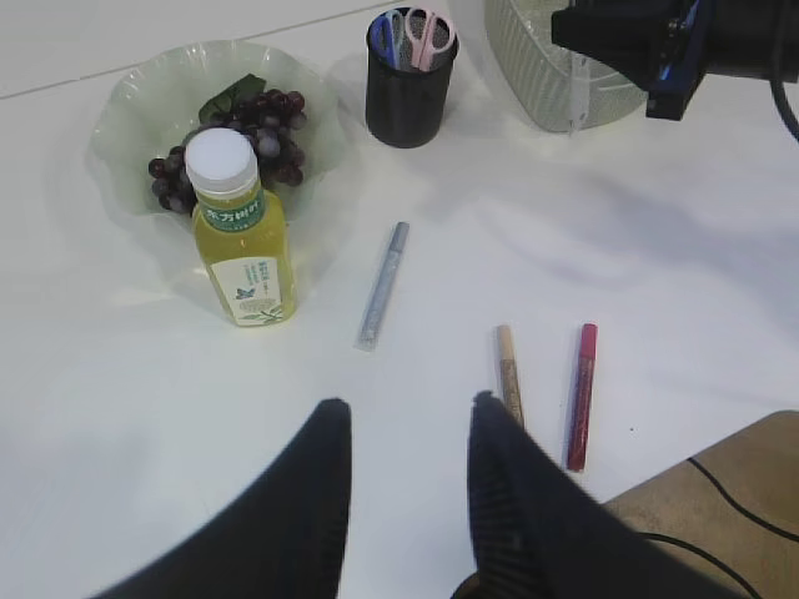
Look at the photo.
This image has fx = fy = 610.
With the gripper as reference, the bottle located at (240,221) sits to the left.
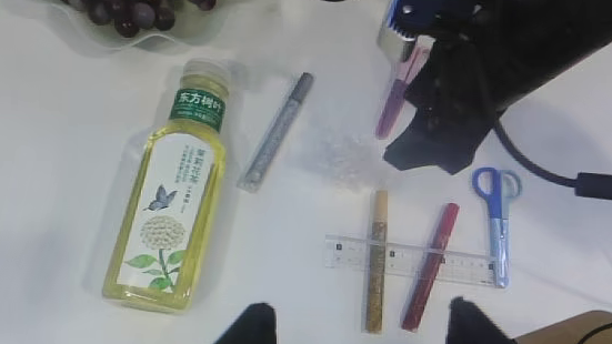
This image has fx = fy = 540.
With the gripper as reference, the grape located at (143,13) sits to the left.
